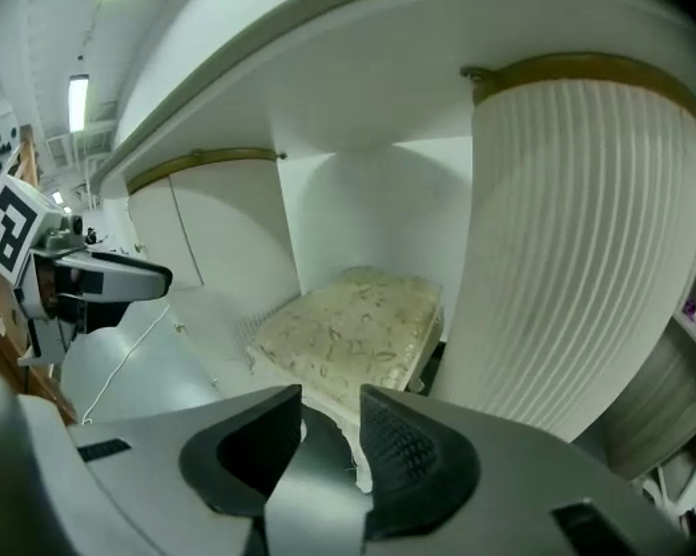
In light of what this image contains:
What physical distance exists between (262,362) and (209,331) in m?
0.227

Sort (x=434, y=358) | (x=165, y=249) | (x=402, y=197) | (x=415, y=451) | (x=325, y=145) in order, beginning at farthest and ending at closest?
(x=434, y=358)
(x=402, y=197)
(x=325, y=145)
(x=165, y=249)
(x=415, y=451)

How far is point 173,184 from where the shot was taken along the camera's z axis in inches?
10.36

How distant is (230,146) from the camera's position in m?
0.301

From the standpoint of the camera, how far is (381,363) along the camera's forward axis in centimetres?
26.7

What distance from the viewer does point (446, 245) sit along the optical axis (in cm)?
54.2

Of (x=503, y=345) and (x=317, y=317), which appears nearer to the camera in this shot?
(x=503, y=345)

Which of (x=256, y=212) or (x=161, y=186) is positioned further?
(x=256, y=212)

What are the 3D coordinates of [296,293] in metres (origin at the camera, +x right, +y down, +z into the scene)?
(-0.153, 0.045, 0.576)

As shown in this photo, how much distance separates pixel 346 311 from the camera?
0.338 m

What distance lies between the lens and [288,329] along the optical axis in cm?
31.5

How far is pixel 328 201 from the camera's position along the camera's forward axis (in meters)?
0.682

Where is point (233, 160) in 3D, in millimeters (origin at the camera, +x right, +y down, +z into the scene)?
(-218, -236, 327)

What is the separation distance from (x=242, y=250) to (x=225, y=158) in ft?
0.619

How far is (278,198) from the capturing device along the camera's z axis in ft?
1.563

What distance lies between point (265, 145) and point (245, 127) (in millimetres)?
145

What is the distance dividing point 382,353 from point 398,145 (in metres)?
0.523

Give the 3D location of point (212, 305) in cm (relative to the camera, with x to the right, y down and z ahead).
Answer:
(-30.1, 5.8, 38.4)

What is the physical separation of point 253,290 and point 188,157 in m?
0.310

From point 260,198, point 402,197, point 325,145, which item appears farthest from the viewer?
point 402,197

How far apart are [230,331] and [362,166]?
0.591 metres

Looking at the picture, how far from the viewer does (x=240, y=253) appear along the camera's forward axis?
1.279ft

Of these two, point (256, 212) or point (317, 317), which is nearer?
point (317, 317)
